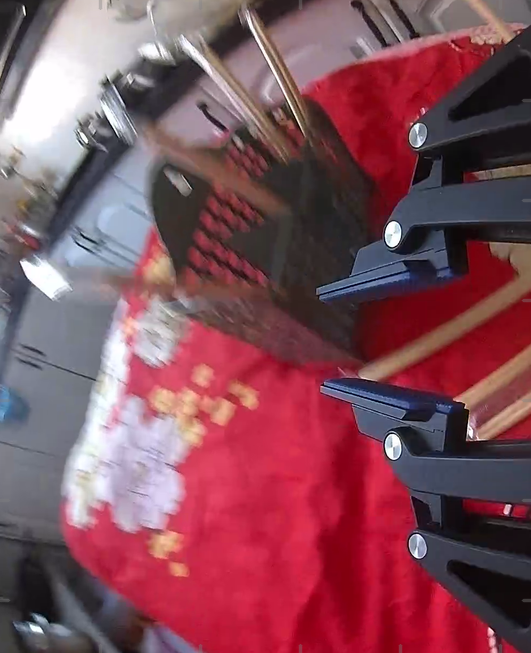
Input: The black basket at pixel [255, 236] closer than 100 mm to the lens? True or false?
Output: False
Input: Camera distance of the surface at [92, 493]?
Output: Approx. 365 mm
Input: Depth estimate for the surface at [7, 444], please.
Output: Approx. 1036 mm
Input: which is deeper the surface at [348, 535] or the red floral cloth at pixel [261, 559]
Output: The red floral cloth at pixel [261, 559]
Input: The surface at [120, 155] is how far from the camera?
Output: Approx. 718 mm
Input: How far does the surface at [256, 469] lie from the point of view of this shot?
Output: Approx. 244 mm
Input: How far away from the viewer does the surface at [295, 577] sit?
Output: Approx. 179 mm
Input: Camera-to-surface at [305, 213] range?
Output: Approx. 185 mm
